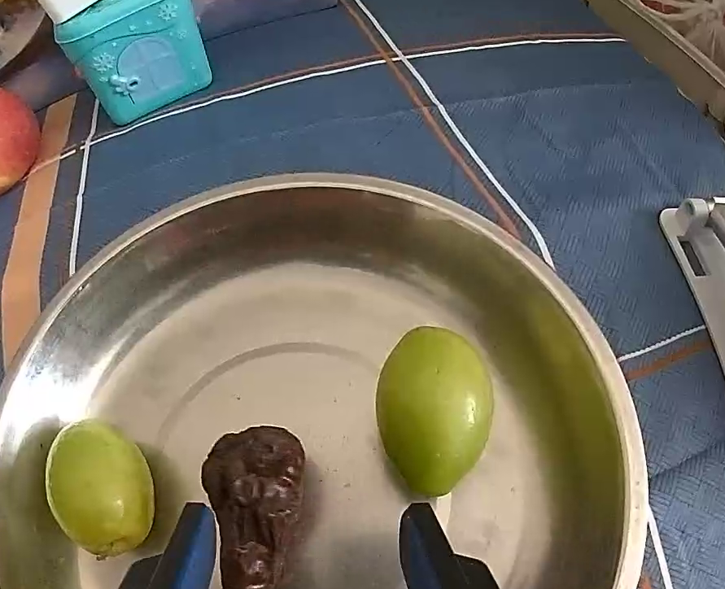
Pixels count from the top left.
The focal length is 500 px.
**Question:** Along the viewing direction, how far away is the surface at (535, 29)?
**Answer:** 31.2 cm

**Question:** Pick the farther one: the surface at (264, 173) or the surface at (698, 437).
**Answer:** the surface at (264, 173)

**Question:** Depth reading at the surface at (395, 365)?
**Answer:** 15.6 cm

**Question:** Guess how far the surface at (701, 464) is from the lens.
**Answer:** 15.8 cm

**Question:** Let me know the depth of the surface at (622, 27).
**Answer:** 36.8 cm

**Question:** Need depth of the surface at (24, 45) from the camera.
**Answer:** 27.0 cm

